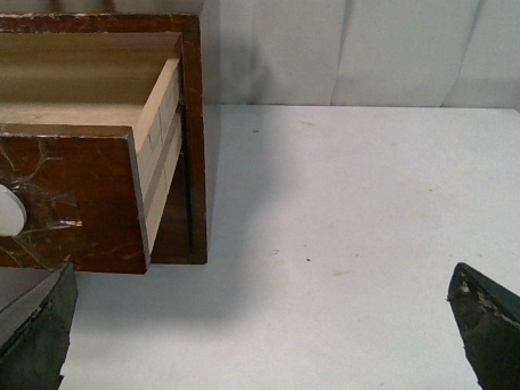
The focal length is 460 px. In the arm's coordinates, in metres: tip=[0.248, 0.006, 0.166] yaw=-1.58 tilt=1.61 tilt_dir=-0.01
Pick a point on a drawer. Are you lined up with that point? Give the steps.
Drawer: at (67, 200)
Spot straight below the gripper: below the picture
Offset right in the picture ≈ -0.076 m
Offset up in the picture ≈ 0.094 m
Picture right, in the arm's axes = (cos(yaw), sin(yaw)) = (cos(-1.58), sin(-1.58)) = (-0.009, -1.000)
Picture up, in the arm's axes = (-sin(yaw), cos(yaw)) = (1.000, -0.009)
Move = offset right · picture right + offset up · picture up = -0.076 · (-0.009, -1.000) + 0.094 · (1.000, -0.009) = (0.095, 0.075) m
New position = tip + move = (0.248, 0.006) + (0.095, 0.075) = (0.343, 0.081) m
Length of the move = √(0.095² + 0.075²) = 0.121 m
Lined up (within 0.02 m)? 0.121 ≥ 0.02, so no
